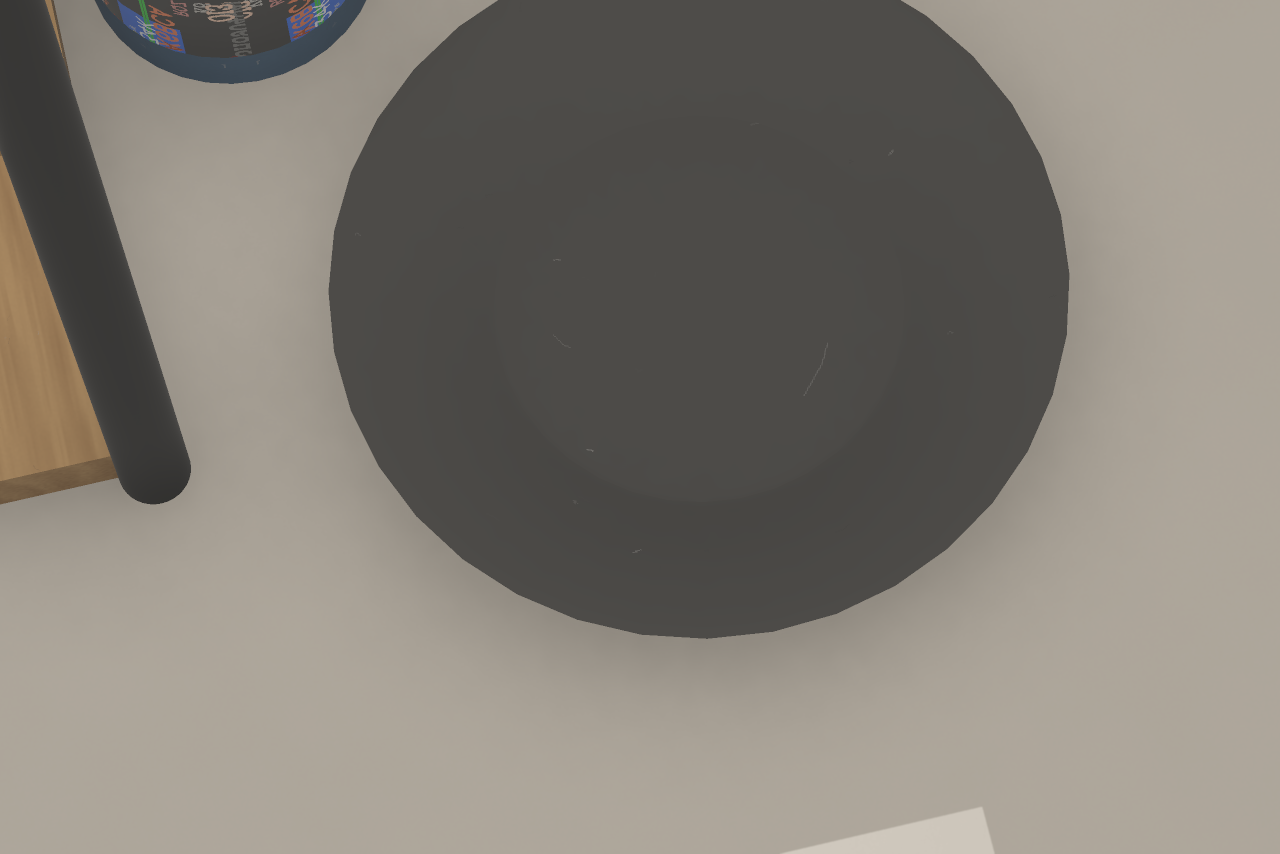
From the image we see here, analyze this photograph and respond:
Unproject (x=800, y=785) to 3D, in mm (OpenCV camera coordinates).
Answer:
(34, 76, 1072)

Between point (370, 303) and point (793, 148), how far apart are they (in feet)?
0.33

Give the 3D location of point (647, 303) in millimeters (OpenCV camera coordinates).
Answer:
(2, -27, 1103)

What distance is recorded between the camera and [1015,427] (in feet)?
3.54

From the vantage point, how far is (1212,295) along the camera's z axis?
1.11 meters

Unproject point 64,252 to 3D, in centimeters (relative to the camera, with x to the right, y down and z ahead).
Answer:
(-10.8, -3.3, 94.9)

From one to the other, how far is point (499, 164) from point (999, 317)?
11.5 cm

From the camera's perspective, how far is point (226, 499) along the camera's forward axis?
1095 millimetres

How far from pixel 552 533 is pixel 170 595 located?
84 mm

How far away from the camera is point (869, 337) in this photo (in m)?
1.10

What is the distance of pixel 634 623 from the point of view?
1.06 m

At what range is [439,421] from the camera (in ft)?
3.56

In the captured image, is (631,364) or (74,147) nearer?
(74,147)

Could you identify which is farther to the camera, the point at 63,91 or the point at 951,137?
the point at 951,137

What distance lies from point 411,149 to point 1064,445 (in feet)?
0.51

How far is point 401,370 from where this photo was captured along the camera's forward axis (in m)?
1.09

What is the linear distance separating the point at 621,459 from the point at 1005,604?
88 millimetres

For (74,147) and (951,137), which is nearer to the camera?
(74,147)

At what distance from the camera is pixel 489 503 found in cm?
107.9

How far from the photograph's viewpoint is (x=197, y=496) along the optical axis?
1095 mm

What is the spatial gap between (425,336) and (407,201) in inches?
1.20
